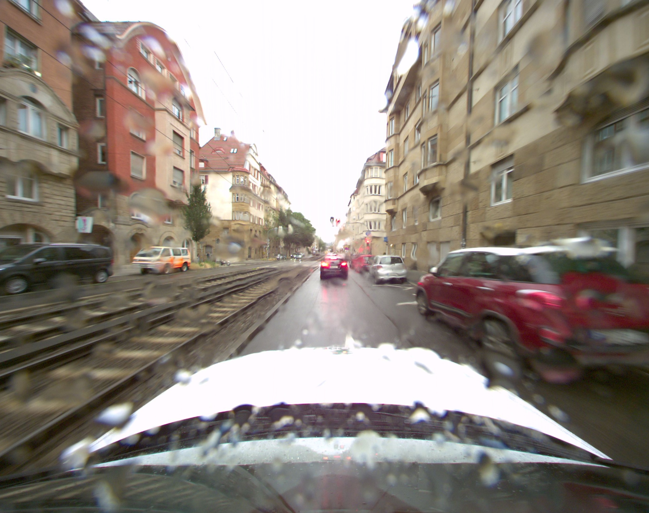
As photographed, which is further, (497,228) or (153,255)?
(153,255)

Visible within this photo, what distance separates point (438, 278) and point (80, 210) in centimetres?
2513

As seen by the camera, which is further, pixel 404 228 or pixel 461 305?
pixel 404 228

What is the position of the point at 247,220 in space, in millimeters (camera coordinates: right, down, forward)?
(-15318, -6490, 45792)

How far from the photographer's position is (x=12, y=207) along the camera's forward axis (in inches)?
485

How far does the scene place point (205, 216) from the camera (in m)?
23.1

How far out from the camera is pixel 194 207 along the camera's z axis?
22708 mm

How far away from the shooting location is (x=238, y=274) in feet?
58.7

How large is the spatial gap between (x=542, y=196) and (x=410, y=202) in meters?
13.5

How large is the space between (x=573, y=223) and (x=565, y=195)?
0.85 m

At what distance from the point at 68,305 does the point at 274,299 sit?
533 cm

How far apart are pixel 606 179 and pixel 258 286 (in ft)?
40.1

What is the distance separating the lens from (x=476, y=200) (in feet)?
37.4

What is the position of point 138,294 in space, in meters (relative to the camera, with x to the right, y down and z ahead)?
(-6.80, 1.38, 8.64)

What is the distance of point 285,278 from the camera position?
15.9m

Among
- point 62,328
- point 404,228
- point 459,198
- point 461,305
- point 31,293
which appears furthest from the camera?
point 404,228

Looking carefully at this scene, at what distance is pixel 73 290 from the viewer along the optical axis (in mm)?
9444

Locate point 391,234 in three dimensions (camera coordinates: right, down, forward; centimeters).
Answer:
(705, -224, 2723)

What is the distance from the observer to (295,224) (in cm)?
6804

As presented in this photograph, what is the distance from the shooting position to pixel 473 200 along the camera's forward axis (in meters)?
11.6

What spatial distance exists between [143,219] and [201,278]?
39.1 feet

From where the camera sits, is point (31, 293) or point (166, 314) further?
point (31, 293)

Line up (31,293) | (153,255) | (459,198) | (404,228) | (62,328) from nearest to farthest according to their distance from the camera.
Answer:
(62,328), (31,293), (459,198), (153,255), (404,228)
